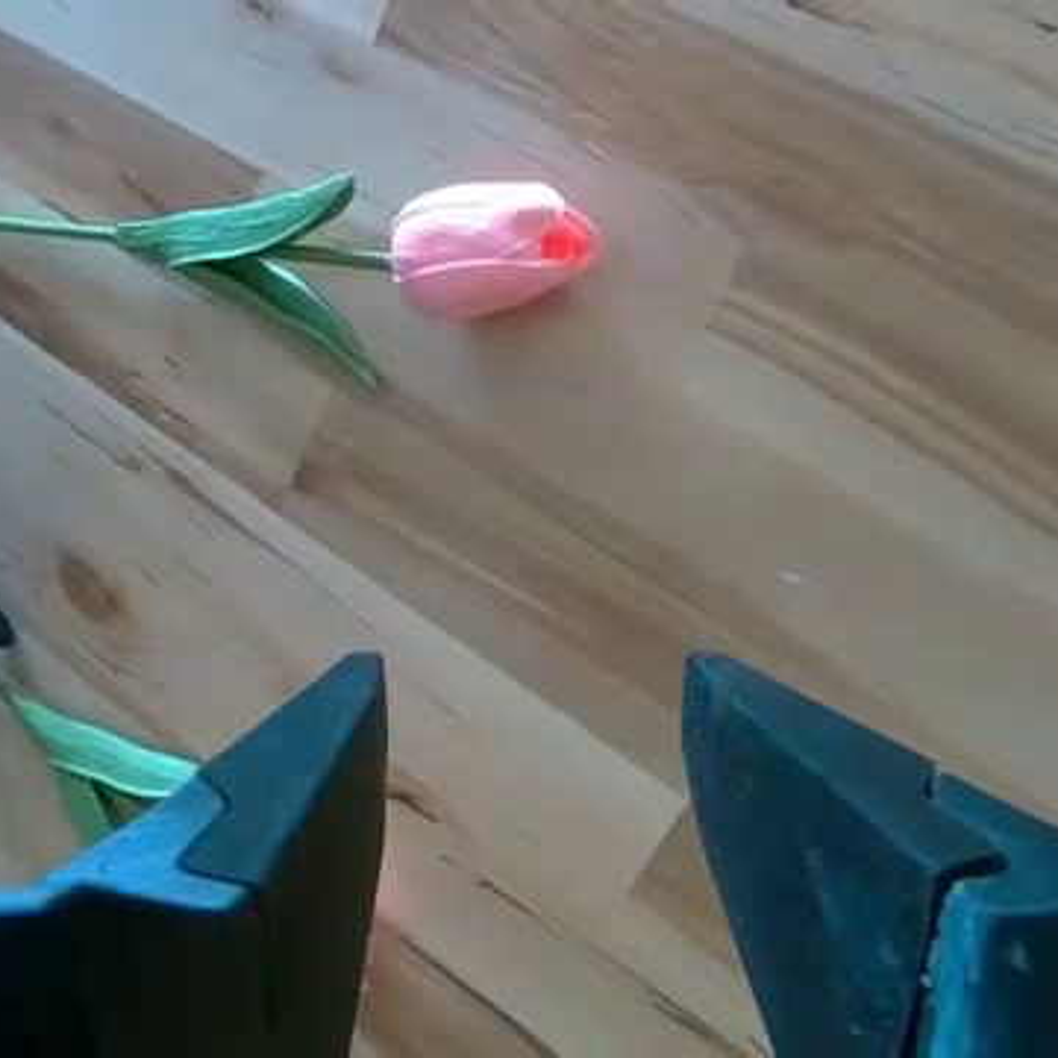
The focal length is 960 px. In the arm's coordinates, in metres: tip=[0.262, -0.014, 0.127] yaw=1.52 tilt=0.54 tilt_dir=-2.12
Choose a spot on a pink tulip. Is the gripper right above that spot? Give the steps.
Pink tulip: at (492, 245)
Where the gripper would land: (776, 549)
Offset right in the image ≈ -0.061 m
Offset up in the image ≈ 0.071 m
Image right, in the arm's axes = (cos(yaw), sin(yaw)) = (cos(1.52), sin(1.52)) = (0.051, 0.999)
Image up, in the arm's axes = (-sin(yaw), cos(yaw)) = (-0.999, 0.051)
Move = offset right × image right + offset up × image up = -0.061 × (0.051, 0.999) + 0.071 × (-0.999, 0.051) = (-0.074, -0.057) m
New position = tip + move = (0.262, -0.014) + (-0.074, -0.057) = (0.188, -0.071) m
Distance to move = √((-0.074)² + (-0.057)²) = 0.093 m
Lined up (within 0.02 m)? 0.093 ≥ 0.02, so no
